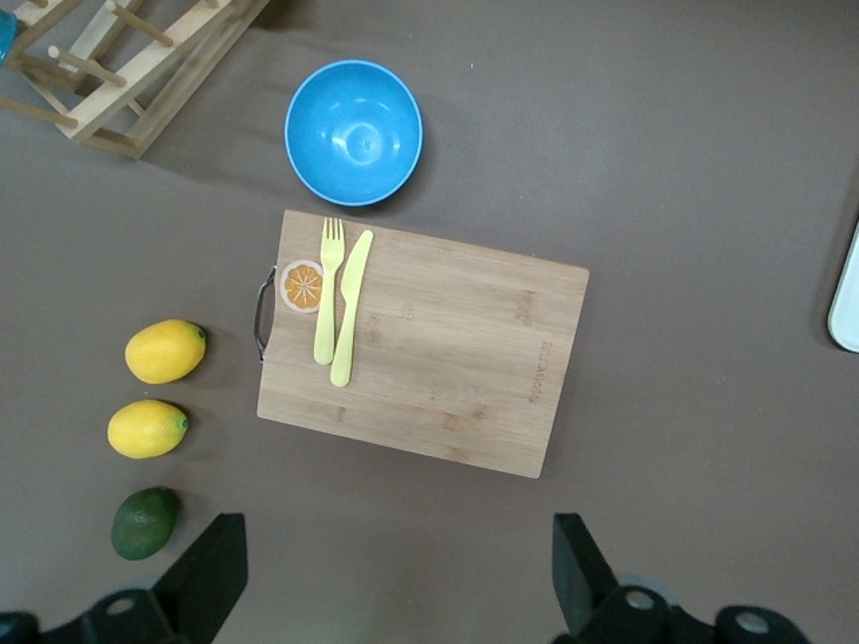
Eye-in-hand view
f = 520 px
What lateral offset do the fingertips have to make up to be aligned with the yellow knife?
left: 75 millimetres
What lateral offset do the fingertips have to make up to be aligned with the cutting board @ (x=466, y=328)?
right: 44 millimetres
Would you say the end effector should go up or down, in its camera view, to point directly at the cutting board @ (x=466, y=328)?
up
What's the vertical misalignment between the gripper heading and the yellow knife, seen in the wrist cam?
up: 85 millimetres
